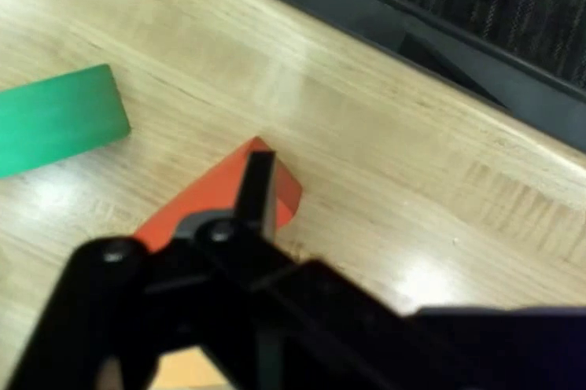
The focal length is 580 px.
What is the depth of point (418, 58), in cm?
121.6
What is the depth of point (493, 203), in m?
0.286
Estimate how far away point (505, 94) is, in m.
1.273
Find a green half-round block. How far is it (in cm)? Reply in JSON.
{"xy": [36, 123], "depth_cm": 25.5}
